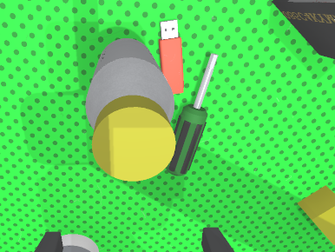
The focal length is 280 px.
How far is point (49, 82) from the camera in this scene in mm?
211

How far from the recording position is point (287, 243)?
32.2 cm

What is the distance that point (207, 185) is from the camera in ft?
0.901

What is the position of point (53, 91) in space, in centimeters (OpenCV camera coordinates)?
(-9.1, -2.7, 21.5)

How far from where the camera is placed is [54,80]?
0.693 ft

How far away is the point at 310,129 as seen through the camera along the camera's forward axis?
10.46 inches

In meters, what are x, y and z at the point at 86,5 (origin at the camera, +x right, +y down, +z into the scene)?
(-0.058, -0.085, 0.194)

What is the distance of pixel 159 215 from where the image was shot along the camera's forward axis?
0.282 meters

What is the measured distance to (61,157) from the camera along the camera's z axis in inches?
9.42

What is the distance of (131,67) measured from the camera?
0.124 metres

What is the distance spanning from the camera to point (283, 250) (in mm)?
325
